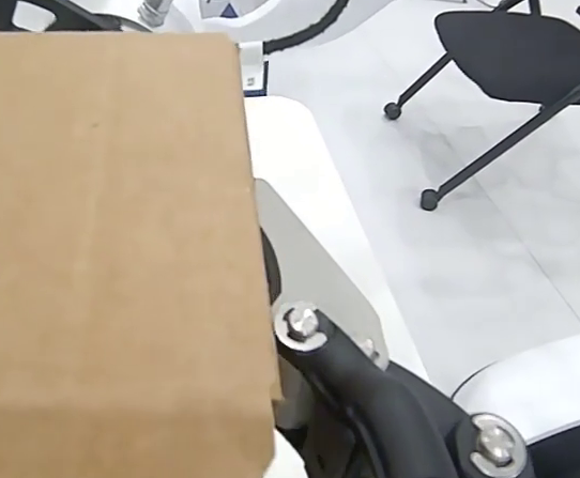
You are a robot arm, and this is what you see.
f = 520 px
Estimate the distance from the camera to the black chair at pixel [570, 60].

134 centimeters

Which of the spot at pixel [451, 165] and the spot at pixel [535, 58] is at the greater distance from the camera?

the spot at pixel [451, 165]

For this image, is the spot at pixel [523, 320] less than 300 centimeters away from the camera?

yes

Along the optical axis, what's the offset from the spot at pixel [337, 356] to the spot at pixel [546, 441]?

68 centimeters

